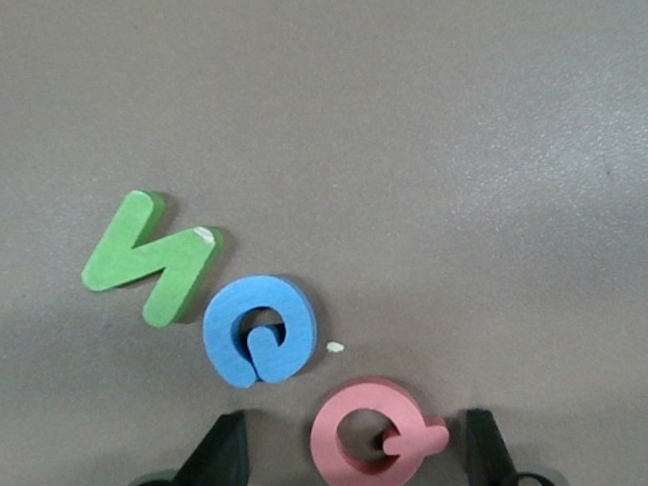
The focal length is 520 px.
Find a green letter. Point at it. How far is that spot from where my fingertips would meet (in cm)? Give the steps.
Where the fingertips would meet: pixel (355, 430), depth ~ 16.4 cm
Green letter: pixel (123, 259), depth ~ 14.6 cm
Forward = object depth - fingertip depth = 14.6 - 16.4 = -1.8 cm
Right of the fingertips ~ -6.4 cm
Down from the fingertips ~ -5.5 cm
Straight-line distance = sqrt(forward**2 + right**2 + down**2) = sqrt((-1.8)**2 + (-6.4)**2 + (-5.5)**2) = 8.6 cm
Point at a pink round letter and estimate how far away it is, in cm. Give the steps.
Position in the image: (417, 437)
Opposite edges: (324, 477), (412, 398)
Size in the image = sqrt((412 - 324)**2 + (477 - 398)**2) = 118 px
Actual size ~ 3.3 cm
Distance from the camera = focal length * actual size / size in the image = 520 * 3.3 / 118 = 14.5 cm
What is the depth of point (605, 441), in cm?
15.1
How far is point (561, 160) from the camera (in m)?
0.15
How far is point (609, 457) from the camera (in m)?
0.15
